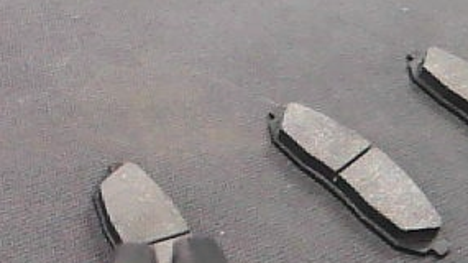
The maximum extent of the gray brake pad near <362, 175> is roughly 11.0 centimetres.
